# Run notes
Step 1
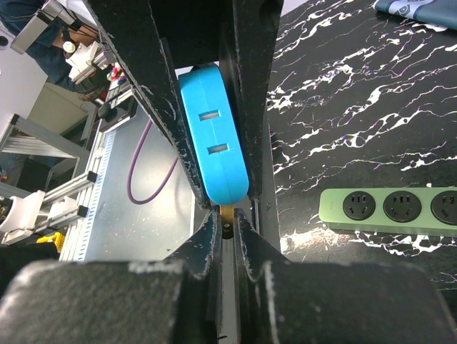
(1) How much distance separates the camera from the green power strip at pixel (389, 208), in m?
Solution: 0.312 metres.
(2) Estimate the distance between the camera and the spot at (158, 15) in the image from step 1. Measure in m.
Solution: 0.115 metres.
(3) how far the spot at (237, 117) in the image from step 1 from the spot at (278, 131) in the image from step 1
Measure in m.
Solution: 0.392 metres.
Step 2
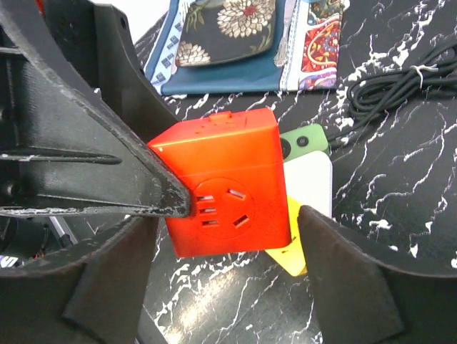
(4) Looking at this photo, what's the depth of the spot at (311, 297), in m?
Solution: 0.325 metres.
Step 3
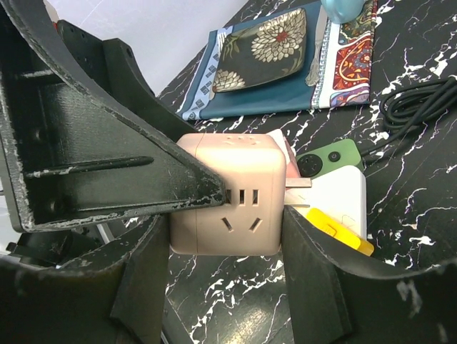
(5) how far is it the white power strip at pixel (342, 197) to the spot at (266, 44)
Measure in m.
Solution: 0.413 metres.
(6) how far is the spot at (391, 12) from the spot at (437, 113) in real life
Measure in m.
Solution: 0.251 metres.
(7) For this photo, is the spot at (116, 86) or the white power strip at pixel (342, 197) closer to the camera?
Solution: The spot at (116, 86).
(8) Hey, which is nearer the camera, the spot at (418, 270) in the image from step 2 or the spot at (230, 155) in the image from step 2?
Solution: The spot at (418, 270) in the image from step 2.
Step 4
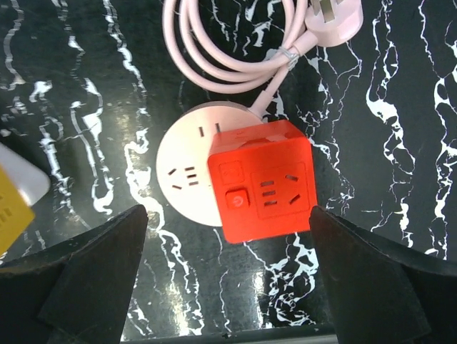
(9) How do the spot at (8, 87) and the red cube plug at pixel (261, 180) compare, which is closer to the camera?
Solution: The red cube plug at pixel (261, 180).
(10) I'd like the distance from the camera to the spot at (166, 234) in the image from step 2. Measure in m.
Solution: 0.421 metres.
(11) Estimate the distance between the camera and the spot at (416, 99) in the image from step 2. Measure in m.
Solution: 0.382 metres.
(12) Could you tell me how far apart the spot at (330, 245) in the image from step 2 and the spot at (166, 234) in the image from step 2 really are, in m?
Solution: 0.353 metres.
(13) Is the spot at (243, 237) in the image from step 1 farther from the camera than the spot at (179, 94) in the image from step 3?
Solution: No.
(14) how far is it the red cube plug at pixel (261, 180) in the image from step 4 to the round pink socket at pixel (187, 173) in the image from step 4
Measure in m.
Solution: 0.081 metres.
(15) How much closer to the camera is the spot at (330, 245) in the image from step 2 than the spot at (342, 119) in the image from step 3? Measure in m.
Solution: 0.333 metres.
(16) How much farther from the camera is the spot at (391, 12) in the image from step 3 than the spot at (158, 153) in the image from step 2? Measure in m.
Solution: 0.377 metres.
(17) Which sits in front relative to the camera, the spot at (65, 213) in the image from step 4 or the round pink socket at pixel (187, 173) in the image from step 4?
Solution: The round pink socket at pixel (187, 173) in the image from step 4.
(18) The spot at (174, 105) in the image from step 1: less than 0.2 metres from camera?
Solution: Yes.
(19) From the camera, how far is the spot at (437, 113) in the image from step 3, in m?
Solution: 0.362 metres.
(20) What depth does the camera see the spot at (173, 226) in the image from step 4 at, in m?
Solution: 0.273 metres.
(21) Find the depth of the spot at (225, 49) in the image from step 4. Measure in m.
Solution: 0.218 metres.
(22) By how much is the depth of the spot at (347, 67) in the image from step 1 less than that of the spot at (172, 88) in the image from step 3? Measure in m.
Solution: 0.242 metres.
